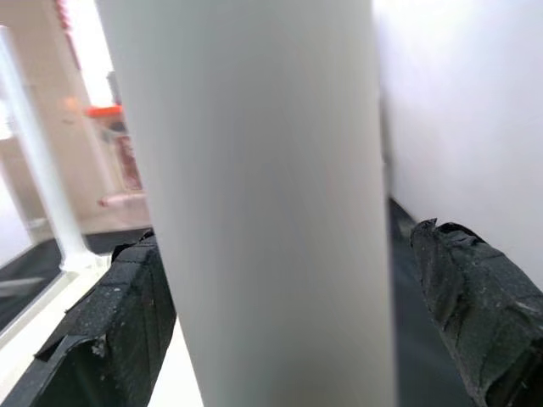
Find the depth of the spot at (508, 365). [centimetres]
~6.2 cm
The spot at (222, 256) is how far from the spot at (508, 365)? [centimetres]
~5.6 cm
Give the depth of the spot at (230, 309) relative to the camera. [centimetres]
~6.4 cm
